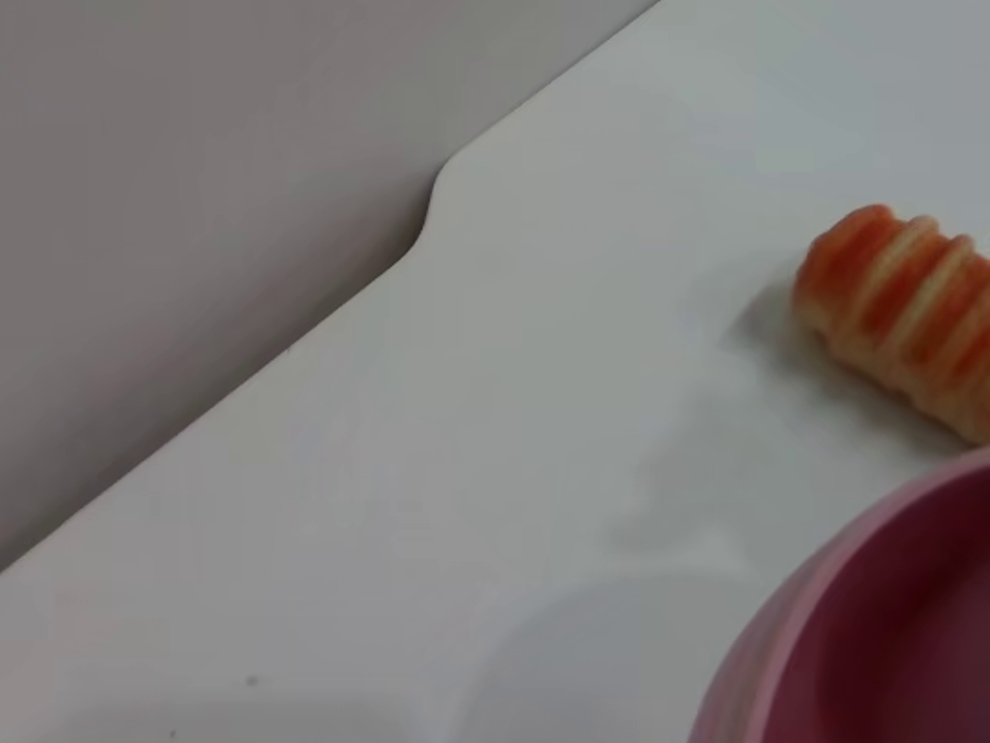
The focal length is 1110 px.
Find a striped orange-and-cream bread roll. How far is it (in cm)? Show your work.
Location: (908, 319)
Endpoints: (877, 382), (965, 236)
Apparent span = sqrt((965 - 877)**2 + (382 - 236)**2) = 170 px
Real span ~ 5.1 cm
Depth = focal length * real span / apparent span = 1110 * 5.1 / 170 = 33.3 cm
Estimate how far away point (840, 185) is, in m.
0.43
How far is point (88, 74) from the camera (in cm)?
28.6
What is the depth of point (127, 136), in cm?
30.7
